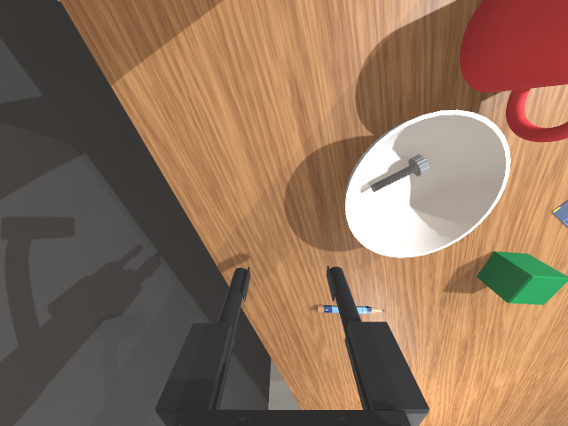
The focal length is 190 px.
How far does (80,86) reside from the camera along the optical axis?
1.396 feet

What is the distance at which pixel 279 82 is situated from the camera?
0.547 ft

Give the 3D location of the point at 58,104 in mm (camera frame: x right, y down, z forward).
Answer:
(-438, -211, 375)

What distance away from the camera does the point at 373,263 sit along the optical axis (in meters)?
0.257

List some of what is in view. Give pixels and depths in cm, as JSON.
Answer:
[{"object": "mug", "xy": [517, 56], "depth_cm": 12.3}, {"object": "bolt", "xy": [414, 167], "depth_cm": 18.2}, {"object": "block", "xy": [521, 278], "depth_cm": 21.7}, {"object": "bowl", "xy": [431, 197], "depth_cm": 20.2}, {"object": "pencil", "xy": [359, 308], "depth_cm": 28.9}]

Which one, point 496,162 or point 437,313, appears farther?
point 437,313

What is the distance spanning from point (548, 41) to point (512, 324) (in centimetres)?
41.1

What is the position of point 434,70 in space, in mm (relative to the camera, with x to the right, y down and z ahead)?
(127, -120, 163)

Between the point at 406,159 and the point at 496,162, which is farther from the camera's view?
the point at 406,159

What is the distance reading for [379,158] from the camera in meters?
0.191

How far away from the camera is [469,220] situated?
0.178m

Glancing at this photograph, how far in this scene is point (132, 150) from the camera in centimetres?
51.9

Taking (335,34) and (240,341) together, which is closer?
(335,34)

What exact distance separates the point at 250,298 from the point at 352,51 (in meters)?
0.310

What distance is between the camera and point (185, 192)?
0.699ft

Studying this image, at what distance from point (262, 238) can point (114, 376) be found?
403 millimetres

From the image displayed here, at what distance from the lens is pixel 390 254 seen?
18.9 centimetres

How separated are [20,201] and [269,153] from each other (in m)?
0.399
